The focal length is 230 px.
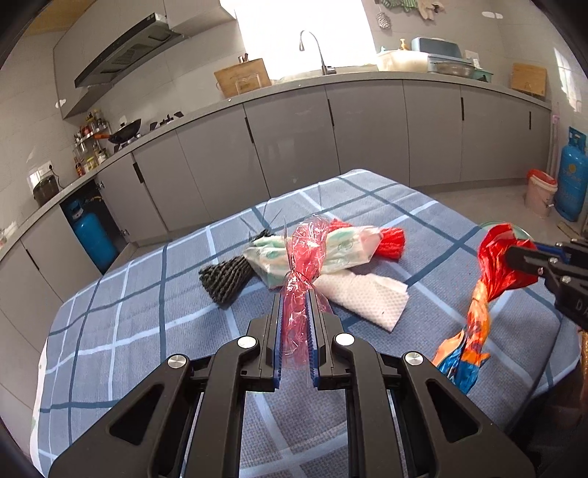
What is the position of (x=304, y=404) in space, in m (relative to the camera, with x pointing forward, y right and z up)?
(0.159, 0.012, -0.140)

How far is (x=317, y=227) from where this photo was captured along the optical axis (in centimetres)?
17.4

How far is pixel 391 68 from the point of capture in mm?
876

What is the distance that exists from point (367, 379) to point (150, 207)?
1.682 m

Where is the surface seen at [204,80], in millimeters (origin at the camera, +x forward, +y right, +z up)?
(1322, -664, 1230)

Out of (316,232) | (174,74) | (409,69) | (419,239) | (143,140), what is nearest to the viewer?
(316,232)

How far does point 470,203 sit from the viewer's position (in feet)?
3.548

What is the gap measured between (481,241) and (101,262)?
6.679 feet

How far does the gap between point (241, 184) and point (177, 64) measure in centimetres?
123.7

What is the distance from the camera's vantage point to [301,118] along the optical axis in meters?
1.038

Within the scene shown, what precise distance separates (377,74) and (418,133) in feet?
1.327

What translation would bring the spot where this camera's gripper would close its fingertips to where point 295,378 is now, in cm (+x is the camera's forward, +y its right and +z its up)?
(5.1, 0.5, -9.1)

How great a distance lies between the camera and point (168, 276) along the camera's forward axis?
351mm

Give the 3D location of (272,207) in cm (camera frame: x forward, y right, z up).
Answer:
(44.9, -3.8, 6.8)

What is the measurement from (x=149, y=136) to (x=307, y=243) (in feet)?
4.611

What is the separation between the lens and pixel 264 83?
4.165 ft

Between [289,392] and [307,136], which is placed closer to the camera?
[289,392]

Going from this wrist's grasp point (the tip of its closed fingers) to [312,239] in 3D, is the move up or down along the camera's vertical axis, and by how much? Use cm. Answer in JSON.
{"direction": "up", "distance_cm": 3.7}

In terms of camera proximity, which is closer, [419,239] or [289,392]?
[289,392]

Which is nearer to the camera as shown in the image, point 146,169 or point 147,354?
point 147,354

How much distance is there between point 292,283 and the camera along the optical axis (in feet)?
0.441

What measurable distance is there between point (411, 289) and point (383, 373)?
201 millimetres

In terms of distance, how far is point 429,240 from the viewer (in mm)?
284

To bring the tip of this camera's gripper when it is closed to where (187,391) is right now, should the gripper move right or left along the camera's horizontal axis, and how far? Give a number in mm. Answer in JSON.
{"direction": "left", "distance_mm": 32}

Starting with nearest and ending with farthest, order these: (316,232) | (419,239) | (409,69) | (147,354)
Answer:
1. (316,232)
2. (147,354)
3. (419,239)
4. (409,69)

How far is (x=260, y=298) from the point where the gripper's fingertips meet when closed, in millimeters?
151

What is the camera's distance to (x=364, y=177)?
488 millimetres
